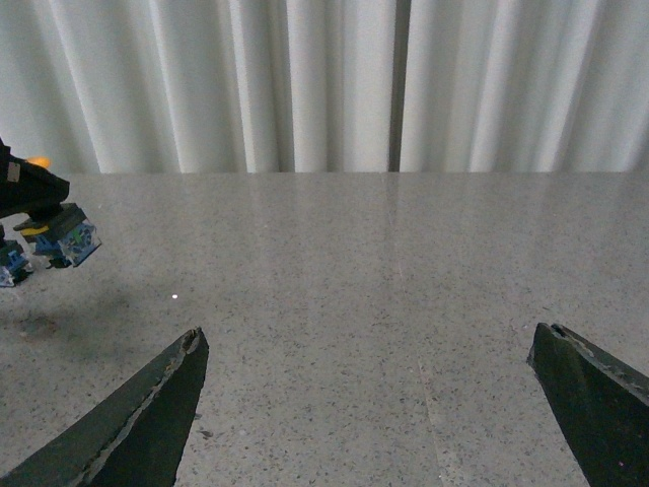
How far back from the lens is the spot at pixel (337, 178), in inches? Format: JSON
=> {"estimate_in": 25.8}
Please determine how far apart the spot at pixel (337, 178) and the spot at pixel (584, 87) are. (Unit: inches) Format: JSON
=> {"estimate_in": 16.3}
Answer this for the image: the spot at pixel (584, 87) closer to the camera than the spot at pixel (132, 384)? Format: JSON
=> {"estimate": false}
